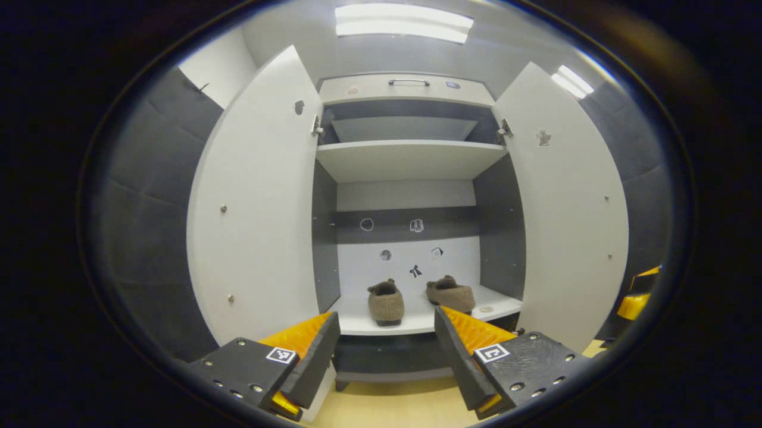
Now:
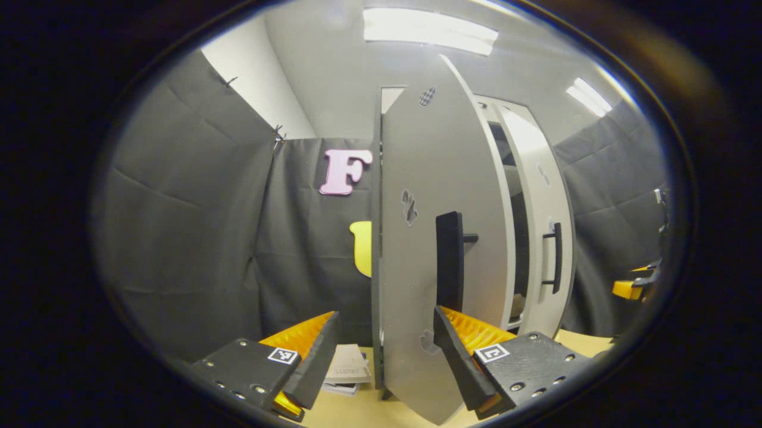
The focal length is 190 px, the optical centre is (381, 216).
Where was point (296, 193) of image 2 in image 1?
hidden
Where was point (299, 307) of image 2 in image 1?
hidden
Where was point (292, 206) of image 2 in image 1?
hidden
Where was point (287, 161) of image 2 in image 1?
hidden
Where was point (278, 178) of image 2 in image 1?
hidden
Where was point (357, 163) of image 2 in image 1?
hidden
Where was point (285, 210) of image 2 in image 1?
hidden
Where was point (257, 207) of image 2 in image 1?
hidden
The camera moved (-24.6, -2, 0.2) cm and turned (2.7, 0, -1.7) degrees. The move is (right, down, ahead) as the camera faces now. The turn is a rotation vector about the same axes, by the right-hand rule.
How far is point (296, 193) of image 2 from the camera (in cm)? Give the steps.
Same point in image 1: hidden, so can't triangulate
Depth ≈ 92.3 cm
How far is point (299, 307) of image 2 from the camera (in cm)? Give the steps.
Same point in image 1: hidden, so can't triangulate
Depth ≈ 80.8 cm
